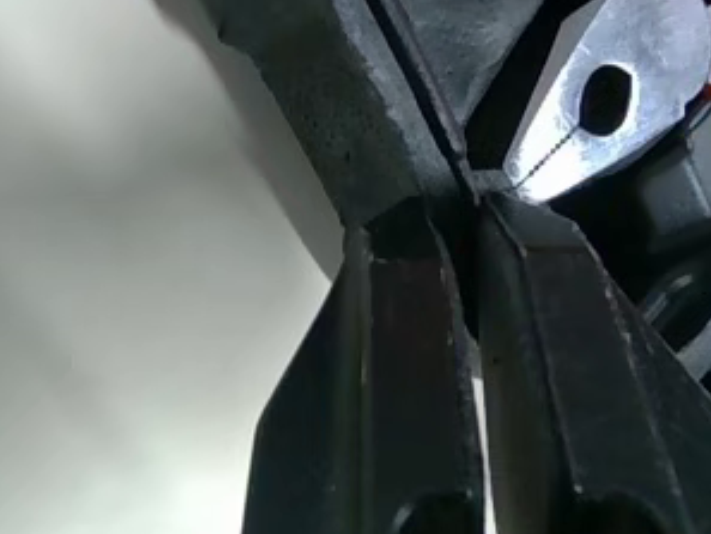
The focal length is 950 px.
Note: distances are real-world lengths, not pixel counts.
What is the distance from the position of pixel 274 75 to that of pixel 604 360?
0.050 meters

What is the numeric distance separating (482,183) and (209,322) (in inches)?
1.44

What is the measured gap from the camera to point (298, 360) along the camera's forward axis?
0.244 ft

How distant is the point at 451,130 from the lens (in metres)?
0.097

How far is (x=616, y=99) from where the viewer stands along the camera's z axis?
11.9 centimetres

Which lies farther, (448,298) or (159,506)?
(159,506)

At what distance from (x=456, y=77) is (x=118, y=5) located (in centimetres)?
4.0

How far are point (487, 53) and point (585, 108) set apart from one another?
15 mm

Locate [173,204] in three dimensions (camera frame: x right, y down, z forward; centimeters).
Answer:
(-2.1, -0.7, 11.2)

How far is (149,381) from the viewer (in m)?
0.111

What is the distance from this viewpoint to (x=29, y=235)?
0.102m

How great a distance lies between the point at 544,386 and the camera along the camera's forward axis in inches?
2.69

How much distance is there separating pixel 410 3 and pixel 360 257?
0.035 meters

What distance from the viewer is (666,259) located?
12.8 cm

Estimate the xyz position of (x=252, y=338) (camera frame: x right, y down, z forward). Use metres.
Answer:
(-0.012, 0.009, 0.118)

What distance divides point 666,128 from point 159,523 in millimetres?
81

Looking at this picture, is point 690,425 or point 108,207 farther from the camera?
point 108,207

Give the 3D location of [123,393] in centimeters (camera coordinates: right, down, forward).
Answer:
(-2.6, 1.4, 10.9)

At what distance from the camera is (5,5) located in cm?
10.0

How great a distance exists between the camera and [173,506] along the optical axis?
0.113 meters
